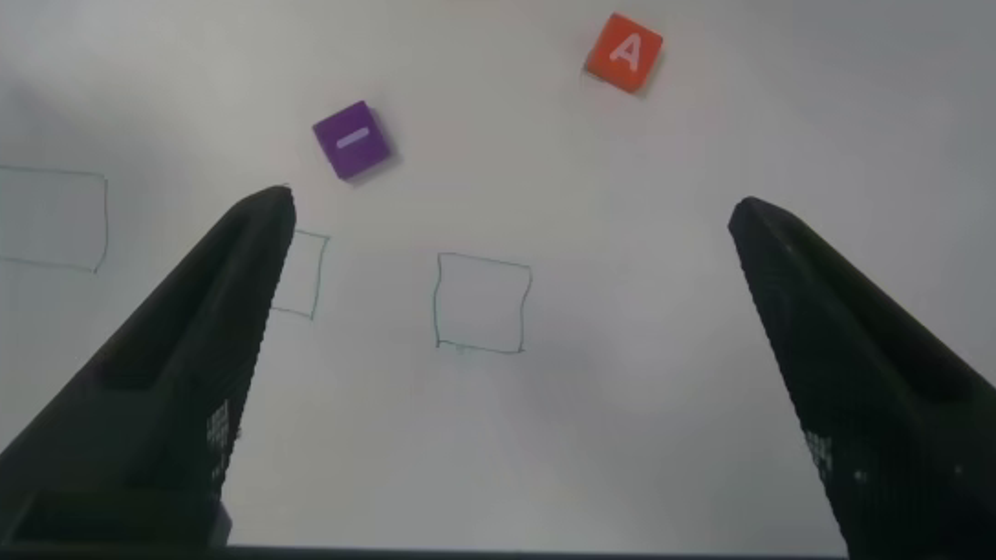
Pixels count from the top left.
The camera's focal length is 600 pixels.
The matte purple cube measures 0.03 m across.
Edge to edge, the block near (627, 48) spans 0.03 m.
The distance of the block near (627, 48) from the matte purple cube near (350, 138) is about 0.15 m.
